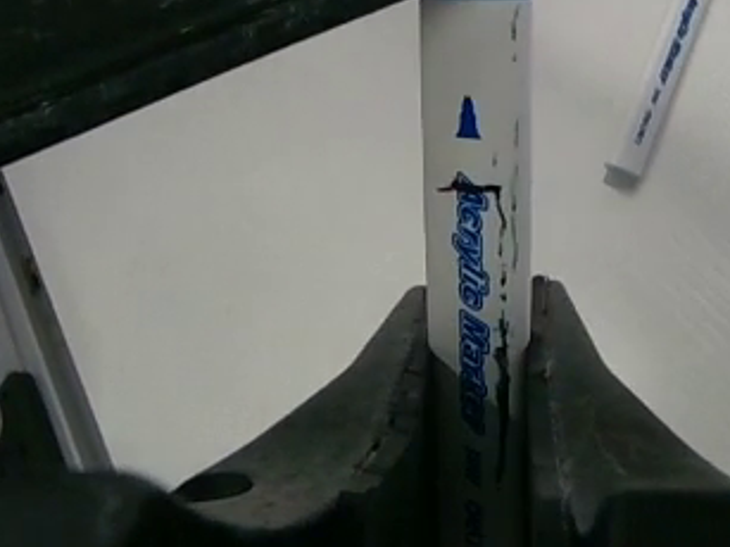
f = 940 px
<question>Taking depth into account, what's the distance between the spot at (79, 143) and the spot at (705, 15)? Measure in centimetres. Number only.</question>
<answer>40.3</answer>
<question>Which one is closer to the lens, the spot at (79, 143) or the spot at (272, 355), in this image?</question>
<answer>spot at (272, 355)</answer>
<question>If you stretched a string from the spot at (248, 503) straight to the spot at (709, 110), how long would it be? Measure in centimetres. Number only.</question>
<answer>26.7</answer>
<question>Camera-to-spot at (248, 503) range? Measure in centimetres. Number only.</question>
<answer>7.1</answer>
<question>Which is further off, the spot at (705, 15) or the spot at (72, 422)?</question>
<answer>spot at (72, 422)</answer>
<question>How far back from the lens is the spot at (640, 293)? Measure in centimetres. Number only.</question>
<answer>30.6</answer>
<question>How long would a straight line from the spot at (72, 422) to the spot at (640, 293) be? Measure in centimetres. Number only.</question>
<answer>33.5</answer>
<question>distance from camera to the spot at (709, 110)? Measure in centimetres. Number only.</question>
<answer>29.7</answer>
